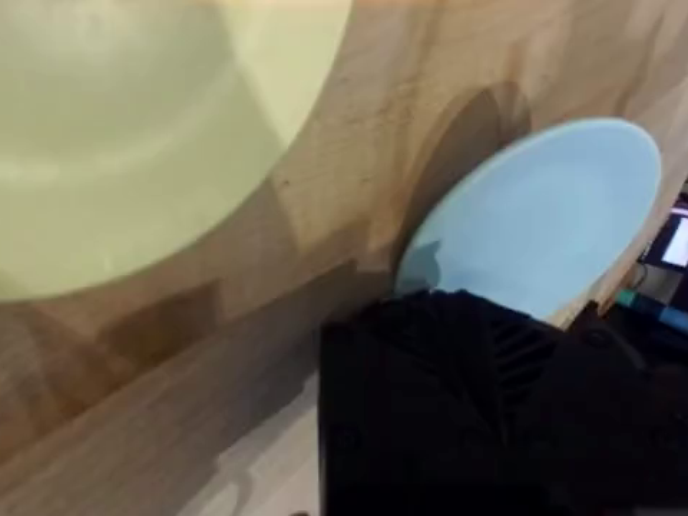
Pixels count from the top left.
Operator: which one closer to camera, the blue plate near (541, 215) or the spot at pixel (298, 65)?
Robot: spot at pixel (298, 65)
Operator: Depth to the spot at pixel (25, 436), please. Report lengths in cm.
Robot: 9.8
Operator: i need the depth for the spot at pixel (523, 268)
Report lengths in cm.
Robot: 21.0
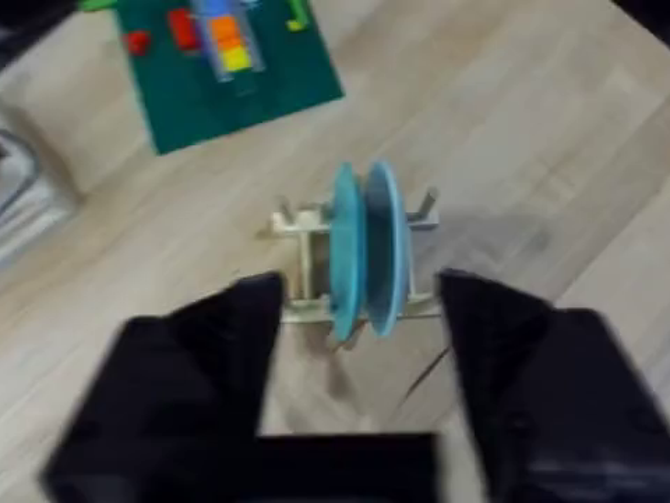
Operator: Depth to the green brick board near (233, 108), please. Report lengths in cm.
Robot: 42.3
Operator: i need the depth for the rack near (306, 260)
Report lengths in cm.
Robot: 39.1
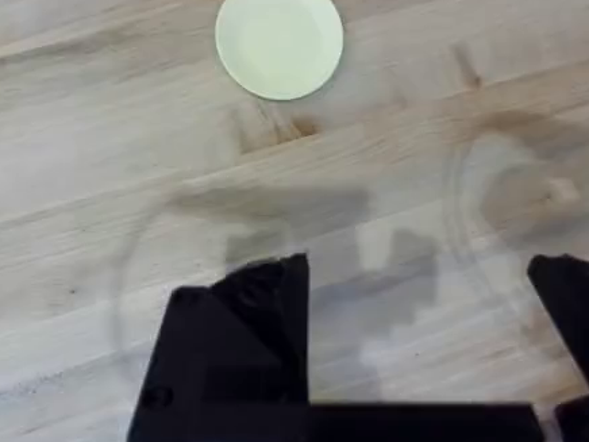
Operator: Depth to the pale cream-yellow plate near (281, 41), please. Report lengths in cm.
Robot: 45.0
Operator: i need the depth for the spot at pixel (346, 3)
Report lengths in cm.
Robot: 46.0
